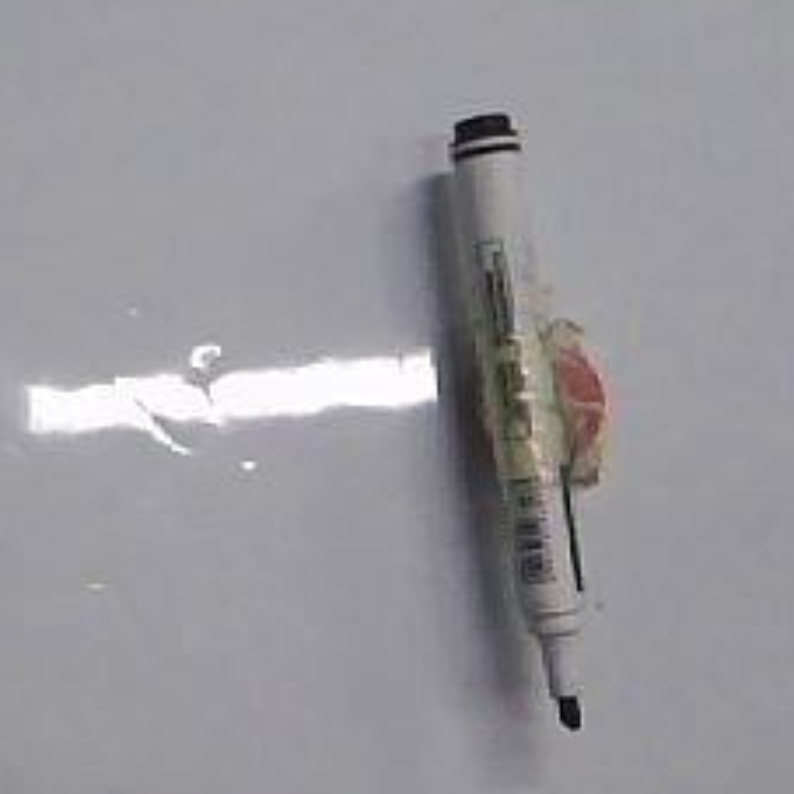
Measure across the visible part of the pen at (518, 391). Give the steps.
Real size ≈ 13.5 cm
Opposite edges: (477, 115), (570, 727)
Size in pixels = √((570 - 477)² + (727 - 115)²) = 619 px
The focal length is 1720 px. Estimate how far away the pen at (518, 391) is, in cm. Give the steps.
Distance = focal length · real size / size in pixels = 1720 · 13.5 / 619 = 37.5 cm
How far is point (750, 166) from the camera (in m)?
0.405
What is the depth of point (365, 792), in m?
0.393
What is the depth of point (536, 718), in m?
0.398
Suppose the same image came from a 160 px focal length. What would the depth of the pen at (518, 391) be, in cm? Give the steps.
Distance = focal length · real size / size in pixels = 160 · 13.5 / 619 = 3.5 cm
